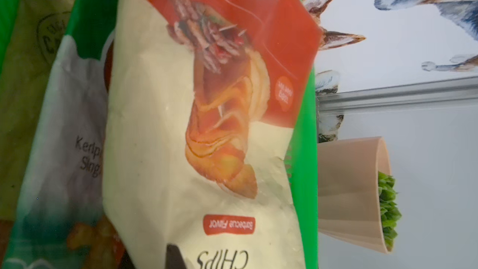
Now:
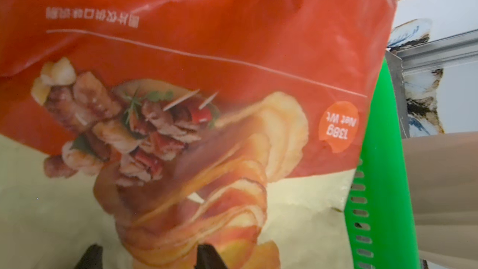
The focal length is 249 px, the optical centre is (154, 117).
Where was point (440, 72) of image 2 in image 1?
[341, 117]
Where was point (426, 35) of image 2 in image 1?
[336, 86]
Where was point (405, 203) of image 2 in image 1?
[312, 140]
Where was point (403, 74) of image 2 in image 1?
[318, 113]
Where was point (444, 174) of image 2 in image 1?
[335, 160]
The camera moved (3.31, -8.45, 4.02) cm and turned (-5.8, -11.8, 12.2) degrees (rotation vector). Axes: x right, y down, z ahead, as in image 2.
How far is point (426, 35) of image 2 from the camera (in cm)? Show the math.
Match in image 1: (336, 86)
Lens distortion: small, but non-square pixels can throw off triangulation
Estimated depth ≈ 40.6 cm
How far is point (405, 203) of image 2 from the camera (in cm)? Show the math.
Match in image 1: (312, 140)
Lens distortion: small, but non-square pixels can throw off triangulation
Estimated depth ≈ 14.9 cm
